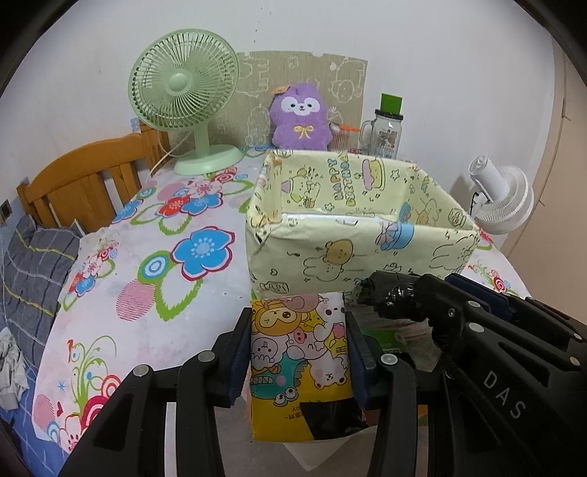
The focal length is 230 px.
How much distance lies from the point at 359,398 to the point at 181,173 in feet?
1.73

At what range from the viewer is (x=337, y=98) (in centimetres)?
50.5

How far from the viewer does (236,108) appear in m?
0.50

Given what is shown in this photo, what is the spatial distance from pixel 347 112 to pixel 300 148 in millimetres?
223

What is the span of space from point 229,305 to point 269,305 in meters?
0.12

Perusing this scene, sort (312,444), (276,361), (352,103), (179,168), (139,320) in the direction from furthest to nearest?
(352,103) > (179,168) > (139,320) > (312,444) > (276,361)

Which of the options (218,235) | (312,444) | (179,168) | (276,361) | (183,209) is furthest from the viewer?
(179,168)

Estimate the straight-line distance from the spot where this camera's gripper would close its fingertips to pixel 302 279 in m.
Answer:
0.04

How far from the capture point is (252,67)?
0.42m

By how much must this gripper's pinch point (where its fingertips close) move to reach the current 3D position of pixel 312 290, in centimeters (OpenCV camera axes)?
(1.3, -0.8, 5.0)

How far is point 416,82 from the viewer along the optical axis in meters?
0.45

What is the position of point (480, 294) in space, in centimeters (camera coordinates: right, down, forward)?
(11.5, 2.3, 10.4)

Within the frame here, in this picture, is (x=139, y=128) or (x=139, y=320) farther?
(x=139, y=128)

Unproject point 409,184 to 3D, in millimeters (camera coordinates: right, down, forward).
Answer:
(152, -96, 264)

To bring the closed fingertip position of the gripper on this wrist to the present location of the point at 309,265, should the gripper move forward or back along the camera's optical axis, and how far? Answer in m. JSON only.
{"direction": "forward", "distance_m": 0.029}

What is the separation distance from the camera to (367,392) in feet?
0.21

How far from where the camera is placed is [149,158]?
51.1cm

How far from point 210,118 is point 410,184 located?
0.38 m

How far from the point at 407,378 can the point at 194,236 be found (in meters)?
0.29

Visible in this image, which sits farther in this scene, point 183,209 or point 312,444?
point 183,209

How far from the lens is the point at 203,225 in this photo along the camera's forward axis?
30.2cm

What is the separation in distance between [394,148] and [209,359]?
573 mm

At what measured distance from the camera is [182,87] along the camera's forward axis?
273 millimetres

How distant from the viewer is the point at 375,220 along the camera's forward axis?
0.14m

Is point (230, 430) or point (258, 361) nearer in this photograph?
point (258, 361)

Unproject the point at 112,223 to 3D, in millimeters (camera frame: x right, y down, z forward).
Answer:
(-337, -61, 311)

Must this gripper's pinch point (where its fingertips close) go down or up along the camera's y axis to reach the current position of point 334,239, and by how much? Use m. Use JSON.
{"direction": "up", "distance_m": 0.046}
